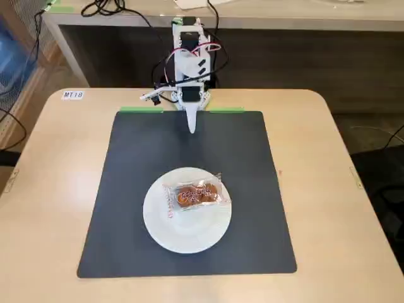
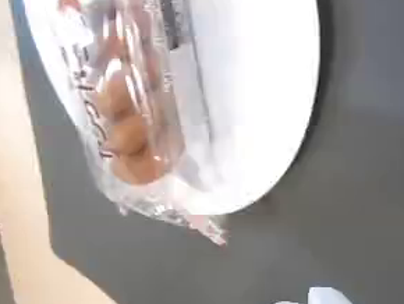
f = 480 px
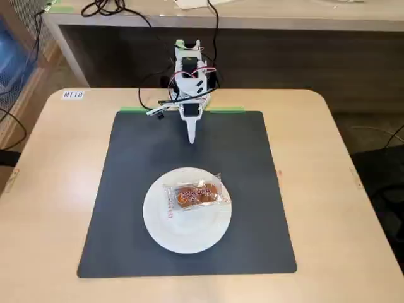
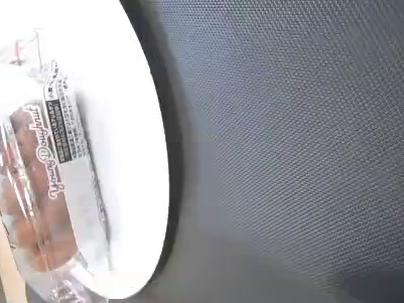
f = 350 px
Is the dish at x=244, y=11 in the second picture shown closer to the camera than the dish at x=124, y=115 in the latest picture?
no
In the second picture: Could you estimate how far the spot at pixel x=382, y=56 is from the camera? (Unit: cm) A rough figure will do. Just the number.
17
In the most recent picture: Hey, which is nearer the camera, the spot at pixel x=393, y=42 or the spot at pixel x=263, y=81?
spot at pixel x=393, y=42
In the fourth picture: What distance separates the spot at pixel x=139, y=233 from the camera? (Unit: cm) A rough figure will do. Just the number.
16
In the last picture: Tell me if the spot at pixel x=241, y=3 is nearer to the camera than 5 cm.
no
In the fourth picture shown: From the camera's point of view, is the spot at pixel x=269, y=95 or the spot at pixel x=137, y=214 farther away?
spot at pixel x=137, y=214
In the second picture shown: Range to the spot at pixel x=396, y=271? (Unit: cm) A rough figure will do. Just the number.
21
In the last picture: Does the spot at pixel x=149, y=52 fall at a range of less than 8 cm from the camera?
no
